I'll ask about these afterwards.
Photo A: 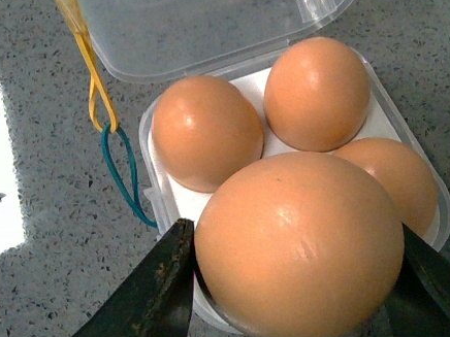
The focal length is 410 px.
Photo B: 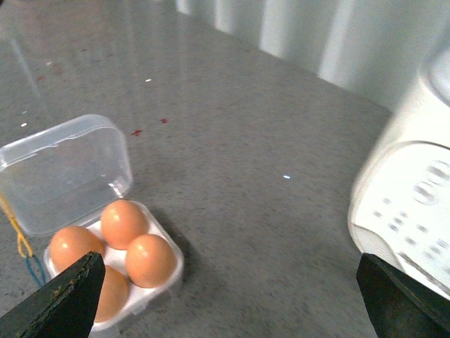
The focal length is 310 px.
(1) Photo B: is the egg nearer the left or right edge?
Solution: left
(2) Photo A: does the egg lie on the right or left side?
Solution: right
